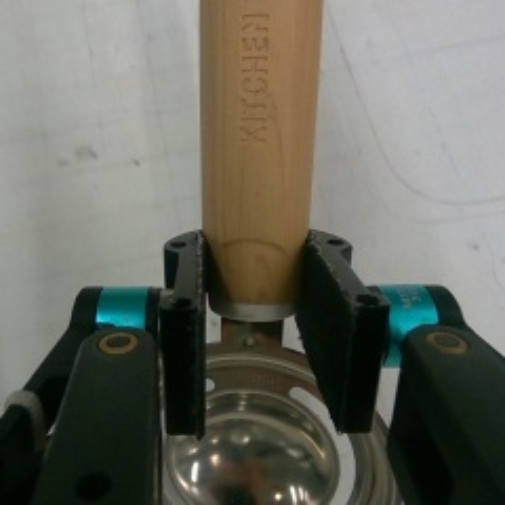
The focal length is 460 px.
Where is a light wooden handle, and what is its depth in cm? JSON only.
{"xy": [259, 34], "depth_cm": 8.7}
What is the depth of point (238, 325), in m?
0.107
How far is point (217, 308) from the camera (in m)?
0.106
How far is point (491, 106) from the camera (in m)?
0.177
